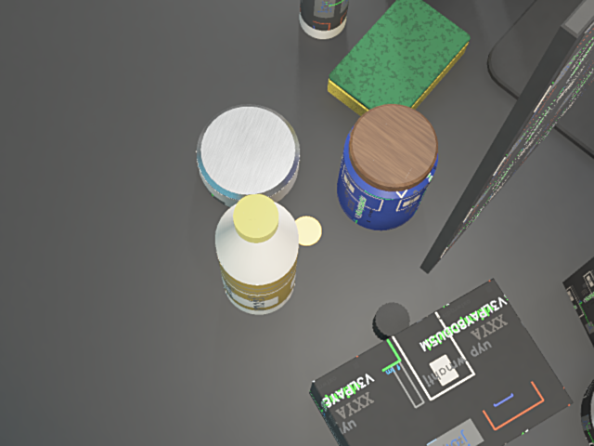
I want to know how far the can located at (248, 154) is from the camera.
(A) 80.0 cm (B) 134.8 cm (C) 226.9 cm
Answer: (A) 80.0 cm
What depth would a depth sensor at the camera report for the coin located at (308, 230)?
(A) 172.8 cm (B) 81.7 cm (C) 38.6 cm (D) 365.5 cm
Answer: (B) 81.7 cm
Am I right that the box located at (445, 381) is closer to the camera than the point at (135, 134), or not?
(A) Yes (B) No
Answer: (A) Yes
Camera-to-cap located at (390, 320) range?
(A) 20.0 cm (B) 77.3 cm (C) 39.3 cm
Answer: (B) 77.3 cm
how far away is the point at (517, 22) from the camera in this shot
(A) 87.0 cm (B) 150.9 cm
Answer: (A) 87.0 cm
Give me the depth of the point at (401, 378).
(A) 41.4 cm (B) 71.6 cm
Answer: (B) 71.6 cm
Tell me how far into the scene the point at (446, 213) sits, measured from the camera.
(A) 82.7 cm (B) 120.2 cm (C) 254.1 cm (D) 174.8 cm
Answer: (A) 82.7 cm
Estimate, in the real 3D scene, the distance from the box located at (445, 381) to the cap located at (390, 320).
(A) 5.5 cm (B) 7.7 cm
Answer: (B) 7.7 cm
